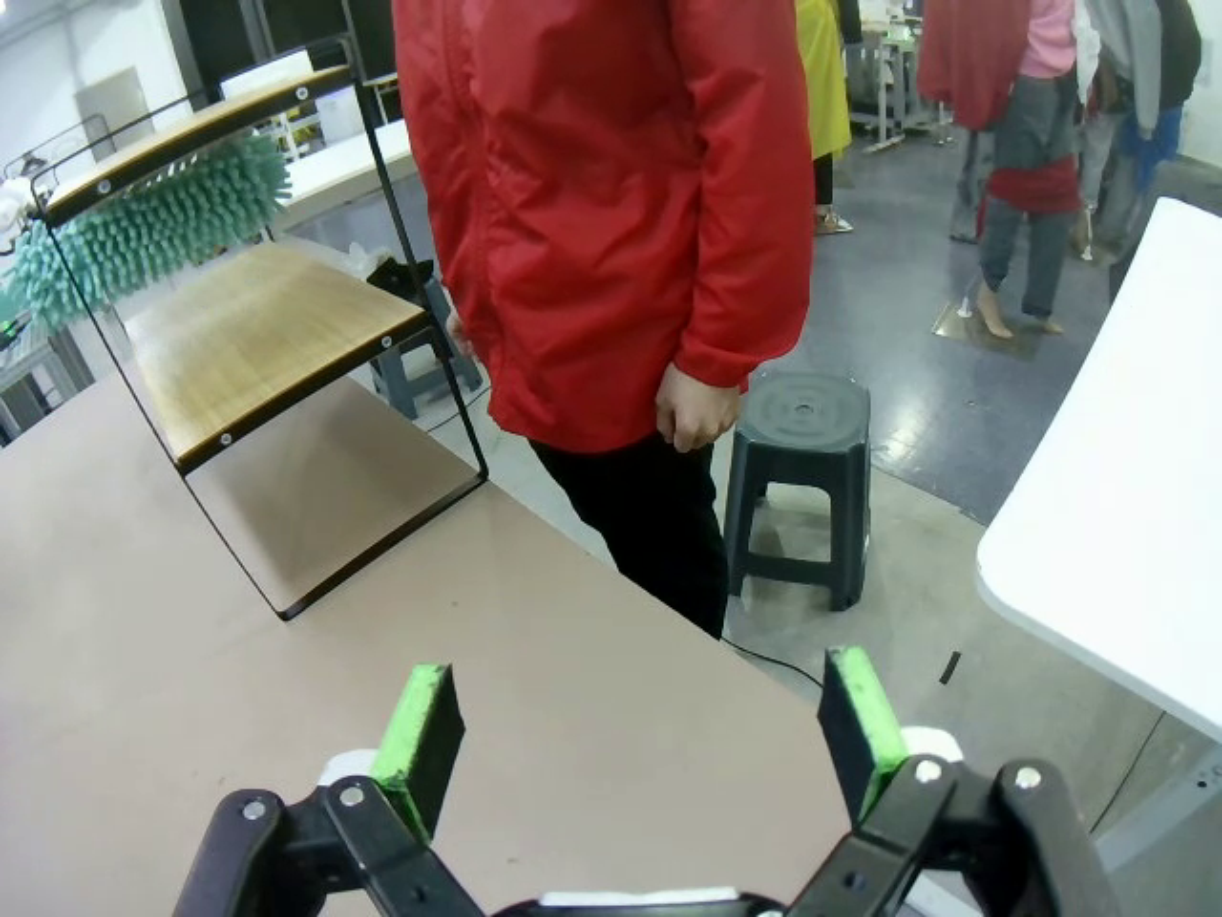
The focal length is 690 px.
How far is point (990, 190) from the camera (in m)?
1.907
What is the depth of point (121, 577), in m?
0.550
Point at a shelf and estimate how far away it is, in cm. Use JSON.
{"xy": [247, 325], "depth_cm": 51.8}
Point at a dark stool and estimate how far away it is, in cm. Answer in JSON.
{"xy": [804, 430], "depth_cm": 127.2}
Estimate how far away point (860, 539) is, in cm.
133.7
